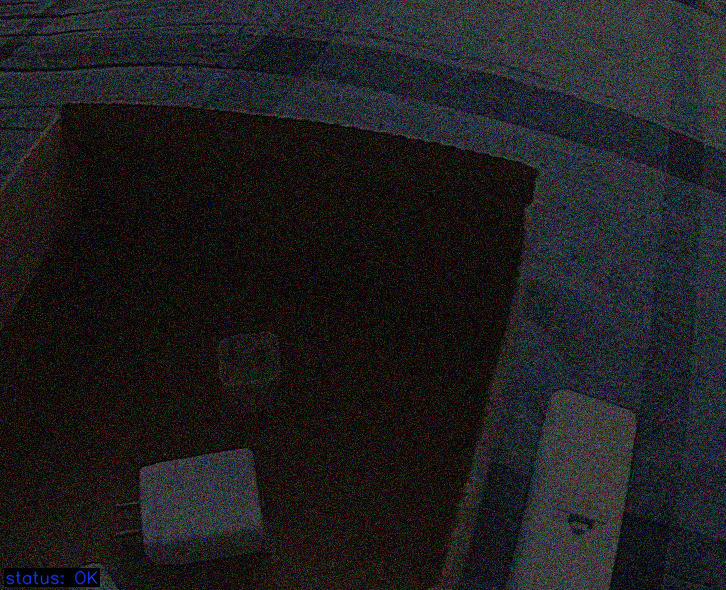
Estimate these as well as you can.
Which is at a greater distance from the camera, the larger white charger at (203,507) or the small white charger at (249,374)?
the small white charger
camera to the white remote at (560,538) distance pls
24.3 centimeters
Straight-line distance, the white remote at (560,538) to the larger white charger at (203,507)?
14.9 centimeters
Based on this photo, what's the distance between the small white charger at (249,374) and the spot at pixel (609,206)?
24.6 centimeters
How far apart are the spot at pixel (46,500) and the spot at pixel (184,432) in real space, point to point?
7.6 centimeters
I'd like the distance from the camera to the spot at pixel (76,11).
55.7 centimeters
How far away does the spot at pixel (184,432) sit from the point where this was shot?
28.3 centimeters
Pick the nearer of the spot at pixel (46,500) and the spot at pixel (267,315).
the spot at pixel (46,500)
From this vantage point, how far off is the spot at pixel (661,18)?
52.5 centimeters
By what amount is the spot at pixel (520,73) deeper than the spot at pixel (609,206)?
8.1 centimeters
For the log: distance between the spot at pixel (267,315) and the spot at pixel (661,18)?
48.9 centimeters
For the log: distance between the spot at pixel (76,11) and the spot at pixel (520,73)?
43.3 centimeters
